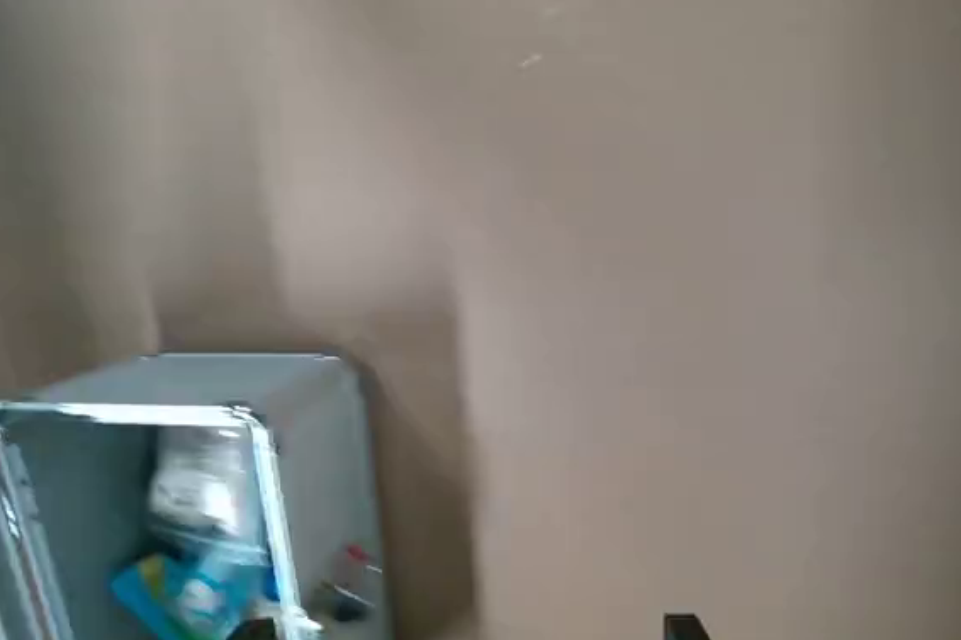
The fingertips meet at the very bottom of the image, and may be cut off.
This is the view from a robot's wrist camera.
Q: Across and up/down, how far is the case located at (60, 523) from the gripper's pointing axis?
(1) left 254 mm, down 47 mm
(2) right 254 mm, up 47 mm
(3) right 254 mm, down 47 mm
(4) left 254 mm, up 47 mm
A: 1
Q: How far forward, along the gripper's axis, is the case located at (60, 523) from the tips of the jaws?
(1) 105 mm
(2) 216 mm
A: 2
